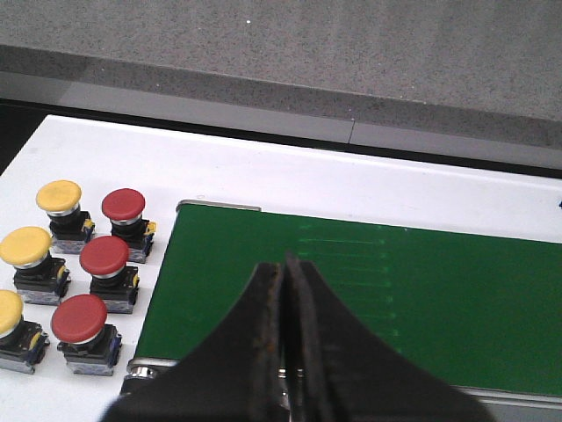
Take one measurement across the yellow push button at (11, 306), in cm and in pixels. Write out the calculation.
True size ≈ 2.9 cm
Edge pixels: (11, 291), (11, 330)
Size in pixels = 330 - 291 = 39 px
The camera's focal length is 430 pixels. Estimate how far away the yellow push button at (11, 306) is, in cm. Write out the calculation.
Depth = focal length · true size / size in pixels = 430 · 2.9 / 39 = 32.0 cm
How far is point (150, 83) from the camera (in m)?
0.547
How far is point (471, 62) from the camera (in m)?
0.611
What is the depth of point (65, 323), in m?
0.317
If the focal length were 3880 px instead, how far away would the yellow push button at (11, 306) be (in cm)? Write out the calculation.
Depth = focal length · true size / size in pixels = 3880 · 2.9 / 39 = 288.5 cm
